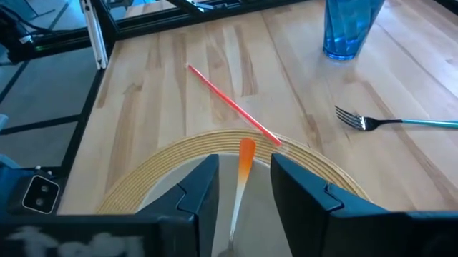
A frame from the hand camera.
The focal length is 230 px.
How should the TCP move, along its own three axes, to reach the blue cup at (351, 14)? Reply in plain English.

The TCP reaches the blue cup at (351, 14) after a tool-frame translation of 176 mm right, 93 mm up and 295 mm forward.

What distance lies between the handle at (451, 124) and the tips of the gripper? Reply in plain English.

I estimate 349 mm.

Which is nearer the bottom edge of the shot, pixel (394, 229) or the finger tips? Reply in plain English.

Pixel (394, 229) is closer to the bottom edge than the finger tips.

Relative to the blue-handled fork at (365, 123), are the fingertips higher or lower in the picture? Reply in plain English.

In the picture, the fingertips appear lower than the blue-handled fork at (365, 123).

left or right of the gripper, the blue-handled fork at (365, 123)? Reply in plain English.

I'd say right.

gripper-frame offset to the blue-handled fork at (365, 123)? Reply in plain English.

It's 183 mm right, 55 mm down and 212 mm forward in the gripper's frame.

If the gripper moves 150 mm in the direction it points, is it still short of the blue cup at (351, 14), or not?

Yes

